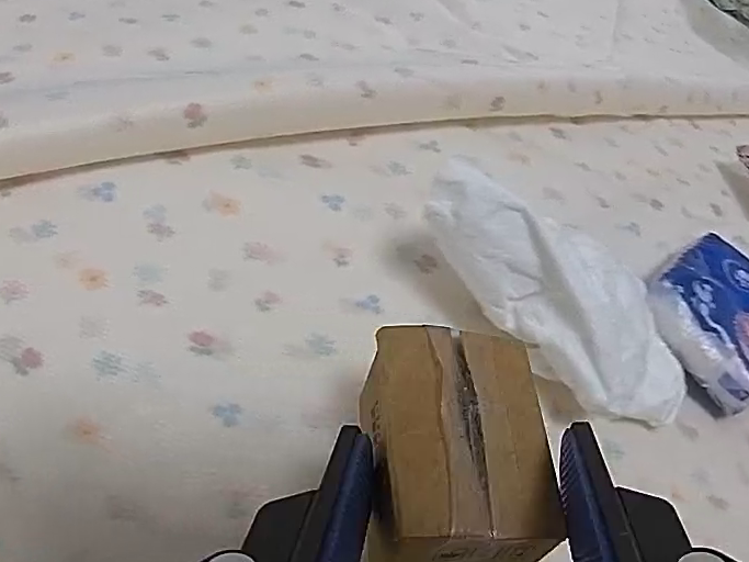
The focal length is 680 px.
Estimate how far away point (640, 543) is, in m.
0.087
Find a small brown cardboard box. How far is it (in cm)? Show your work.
Location: (446, 405)
Edges: (377, 457), (549, 446)
Apparent size = √((549 - 377)² + (457 - 446)²) = 172 px
Physical size ≈ 3.2 cm
Depth = focal length × physical size / apparent size = 680 × 3.2 / 172 = 12.7 cm
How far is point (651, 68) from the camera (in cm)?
40.1
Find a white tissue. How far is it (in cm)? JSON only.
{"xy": [544, 281], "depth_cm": 17.8}
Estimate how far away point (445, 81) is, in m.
0.258
